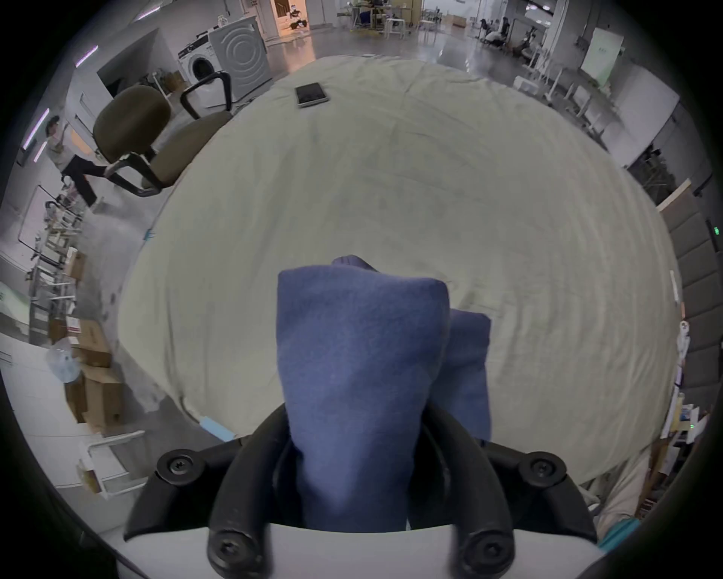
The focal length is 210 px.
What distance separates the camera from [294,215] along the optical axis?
28.7 cm

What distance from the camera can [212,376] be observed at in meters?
0.236

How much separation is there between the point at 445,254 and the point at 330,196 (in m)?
0.181

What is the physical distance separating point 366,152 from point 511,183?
0.263m

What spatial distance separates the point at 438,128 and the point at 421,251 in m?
0.297

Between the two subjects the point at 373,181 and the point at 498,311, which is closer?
the point at 498,311

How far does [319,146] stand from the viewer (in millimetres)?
329

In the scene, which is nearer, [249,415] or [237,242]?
[249,415]

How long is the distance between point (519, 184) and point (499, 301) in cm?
23.8

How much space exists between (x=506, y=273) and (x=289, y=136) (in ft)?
1.502

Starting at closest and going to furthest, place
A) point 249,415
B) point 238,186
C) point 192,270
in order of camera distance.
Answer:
point 249,415 → point 192,270 → point 238,186

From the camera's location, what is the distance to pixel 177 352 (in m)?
0.247

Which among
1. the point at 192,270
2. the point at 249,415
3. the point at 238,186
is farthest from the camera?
the point at 238,186

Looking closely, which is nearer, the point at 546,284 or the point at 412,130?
the point at 546,284

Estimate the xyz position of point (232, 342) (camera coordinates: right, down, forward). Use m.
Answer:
(-0.171, 0.069, 0.246)

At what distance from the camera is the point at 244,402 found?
22.6 cm

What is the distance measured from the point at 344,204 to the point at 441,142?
0.764ft

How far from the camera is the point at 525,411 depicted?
0.646 feet

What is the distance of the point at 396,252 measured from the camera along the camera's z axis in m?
0.263

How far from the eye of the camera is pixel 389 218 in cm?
27.7

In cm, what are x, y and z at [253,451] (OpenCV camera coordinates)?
(-3.3, 4.9, 4.8)

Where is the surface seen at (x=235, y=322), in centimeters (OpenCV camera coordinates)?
(-16.8, 4.3, 25.2)

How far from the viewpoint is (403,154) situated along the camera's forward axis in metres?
0.312
